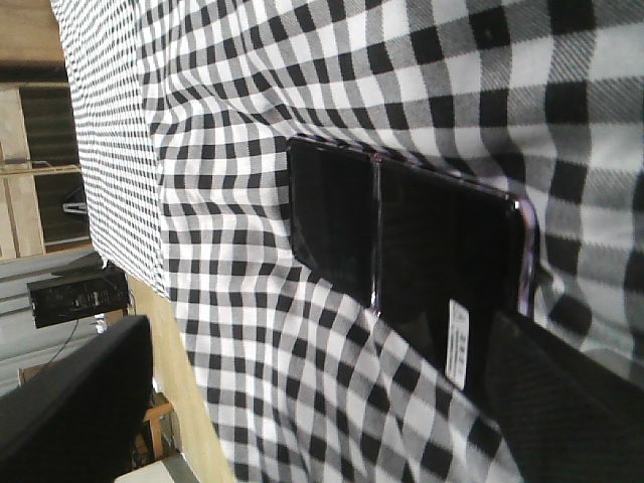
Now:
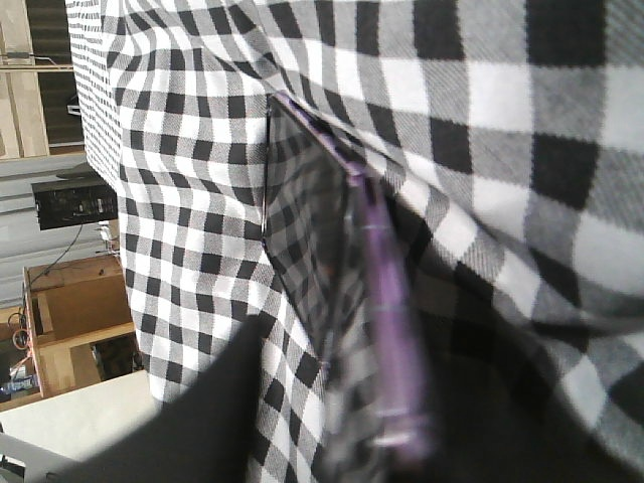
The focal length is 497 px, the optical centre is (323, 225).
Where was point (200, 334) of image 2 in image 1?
[233, 326]
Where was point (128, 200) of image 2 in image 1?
[170, 232]
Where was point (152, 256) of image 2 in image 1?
[192, 272]
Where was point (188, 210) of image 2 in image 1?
[220, 231]
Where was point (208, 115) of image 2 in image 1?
[234, 156]
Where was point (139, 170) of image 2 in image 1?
[181, 205]
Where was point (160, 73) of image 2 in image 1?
[195, 132]
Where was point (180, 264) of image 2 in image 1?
[216, 272]
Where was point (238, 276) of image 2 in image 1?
[263, 273]
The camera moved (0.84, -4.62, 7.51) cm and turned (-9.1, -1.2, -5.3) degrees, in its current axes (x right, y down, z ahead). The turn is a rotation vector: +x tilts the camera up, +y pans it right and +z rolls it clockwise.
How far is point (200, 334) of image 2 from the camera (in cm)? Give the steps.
In image 1: (233, 326)
Lens distortion: small
Without the rotation = (233, 326) rotated by (9.1, 1.2, 5.3) degrees = (240, 238)
Shift in y = 238 - 334 = -96 px
Pixels from centre = 238 - 225 = 13 px
Depth = (focal length * move down - pixels from centre * move ahead) / shift = (497 * (-4.62) - 13 * 7.51) / (-96) = (-2296.14 - 97.63) / (-96) = -2393.77 / (-96) = 24.9 cm
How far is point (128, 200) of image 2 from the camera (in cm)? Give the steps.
In image 1: (170, 232)
Lens distortion: small
Without the rotation = (170, 232) rotated by (9.1, 1.2, 5.3) degrees = (183, 139)
Shift in y = 139 - 200 = -61 px
Pixels from centre = 139 - 225 = -86 px
Depth = (focal length * move down - pixels from centre * move ahead) / shift = (497 * (-4.62) - (-86) * 7.51) / (-61) = (-2296.14 - (-645.86)) / (-61) = -1650.28 / (-61) = 27.1 cm
